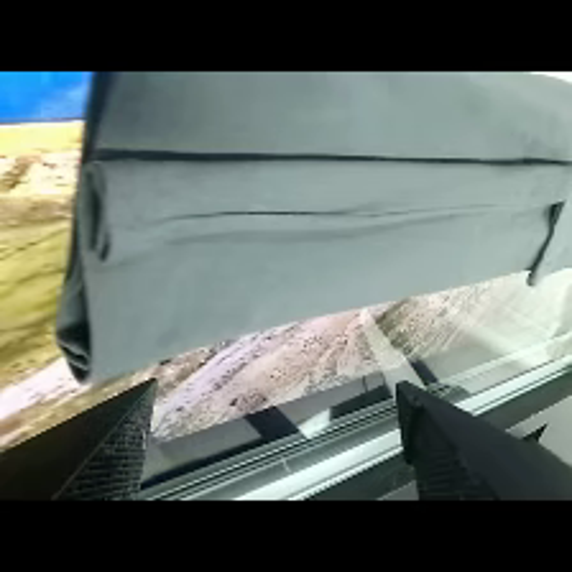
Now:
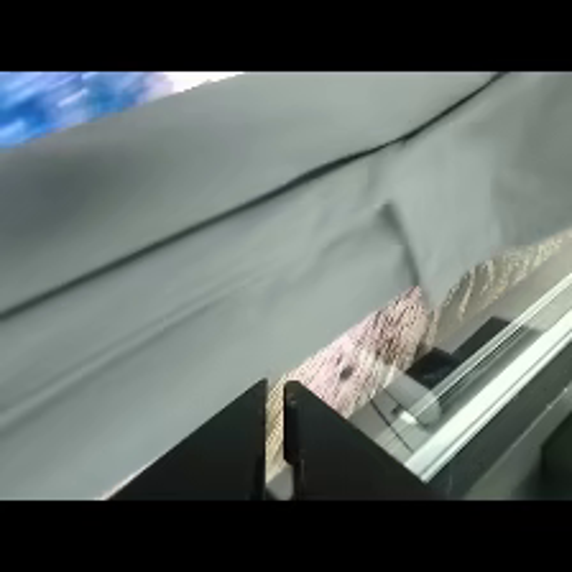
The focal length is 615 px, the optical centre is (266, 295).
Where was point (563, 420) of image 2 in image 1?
[521, 433]
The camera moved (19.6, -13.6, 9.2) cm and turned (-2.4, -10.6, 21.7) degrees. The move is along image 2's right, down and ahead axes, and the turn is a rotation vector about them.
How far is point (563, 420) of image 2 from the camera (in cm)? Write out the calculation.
Match in image 1: (521, 433)
Lens distortion: small
Corrected for the turn = (521, 433) rotated by (2.4, 10.6, -21.7) degrees = (696, 283)
Shift in y = 283 - 420 = -137 px
Pixels from centre = 283 - 295 = -12 px
Depth = (focal length × move down - pixels from centre × move ahead) / shift = (615 × (-13.6) - (-12) × 9.2) / (-137) = (-8364 - (-110.4)) / (-137) = -8253.6 / (-137) = 60.2 cm
